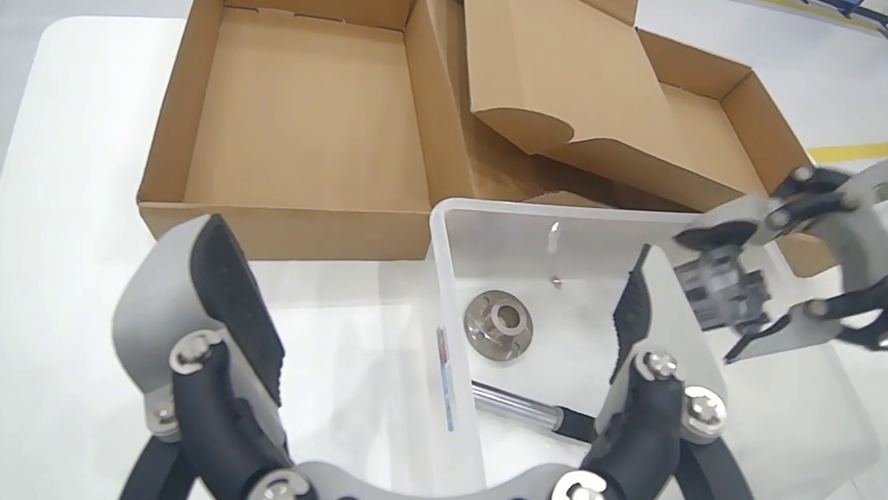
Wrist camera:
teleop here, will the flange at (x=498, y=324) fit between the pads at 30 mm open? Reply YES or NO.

NO.

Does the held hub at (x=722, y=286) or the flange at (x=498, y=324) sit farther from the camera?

The flange.

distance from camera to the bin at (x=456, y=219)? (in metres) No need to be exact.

Approx. 0.28 m.

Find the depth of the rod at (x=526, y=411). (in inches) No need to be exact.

Approx. 12 in.

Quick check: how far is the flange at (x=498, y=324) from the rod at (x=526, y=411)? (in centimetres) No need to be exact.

Approx. 6 cm.

